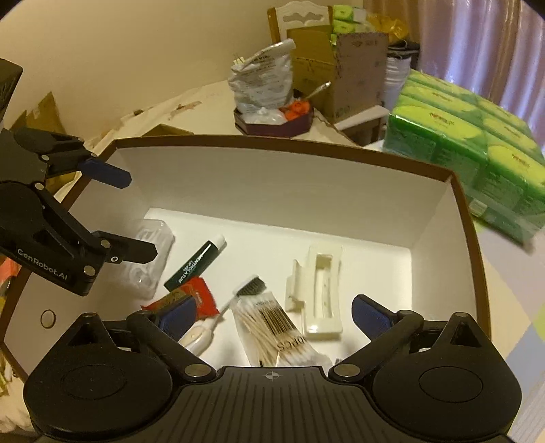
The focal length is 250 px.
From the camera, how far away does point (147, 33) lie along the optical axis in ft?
2.856

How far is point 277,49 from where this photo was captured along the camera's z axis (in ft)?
2.451

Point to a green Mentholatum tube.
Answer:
(196, 261)

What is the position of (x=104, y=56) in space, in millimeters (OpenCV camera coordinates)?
(-855, -916, 838)

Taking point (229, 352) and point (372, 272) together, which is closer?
point (229, 352)

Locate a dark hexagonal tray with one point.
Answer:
(273, 124)

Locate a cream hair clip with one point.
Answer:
(322, 293)

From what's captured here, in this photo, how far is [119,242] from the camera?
0.143 m

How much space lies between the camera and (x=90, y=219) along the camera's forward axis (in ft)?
0.718

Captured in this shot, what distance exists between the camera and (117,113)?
1.126 meters

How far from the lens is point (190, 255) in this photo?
273 millimetres

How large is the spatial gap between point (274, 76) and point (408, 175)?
2.875ft

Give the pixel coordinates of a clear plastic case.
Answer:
(162, 242)

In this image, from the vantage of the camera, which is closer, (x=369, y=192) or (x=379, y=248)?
(x=369, y=192)

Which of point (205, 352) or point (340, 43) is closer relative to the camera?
point (205, 352)

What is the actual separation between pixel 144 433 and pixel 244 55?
5.319 feet

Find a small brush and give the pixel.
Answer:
(235, 296)

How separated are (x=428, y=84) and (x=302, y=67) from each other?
739 millimetres

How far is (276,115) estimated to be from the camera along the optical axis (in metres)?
0.847

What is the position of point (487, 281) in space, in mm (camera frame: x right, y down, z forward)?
(254, 54, 215)

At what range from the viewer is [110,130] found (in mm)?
1121

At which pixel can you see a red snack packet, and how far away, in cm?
[201, 296], 23.0 cm

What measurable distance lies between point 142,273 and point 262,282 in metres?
0.126
